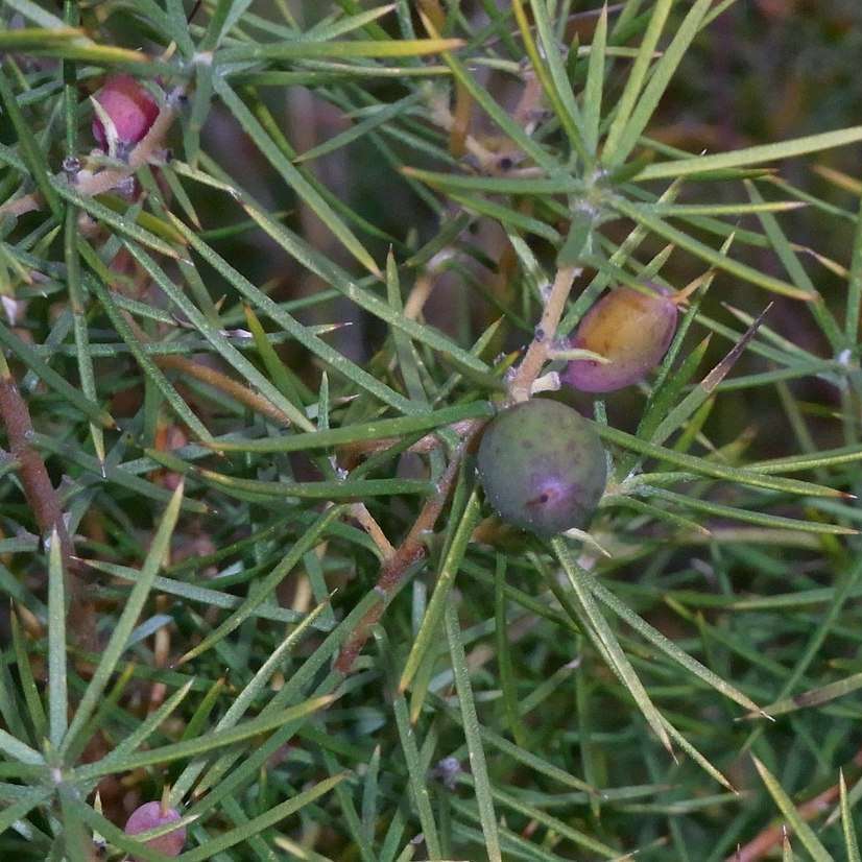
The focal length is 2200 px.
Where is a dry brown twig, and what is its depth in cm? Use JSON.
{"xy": [452, 471], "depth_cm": 16.6}
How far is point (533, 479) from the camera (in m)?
0.153
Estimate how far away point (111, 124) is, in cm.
16.6
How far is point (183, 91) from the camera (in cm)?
16.8
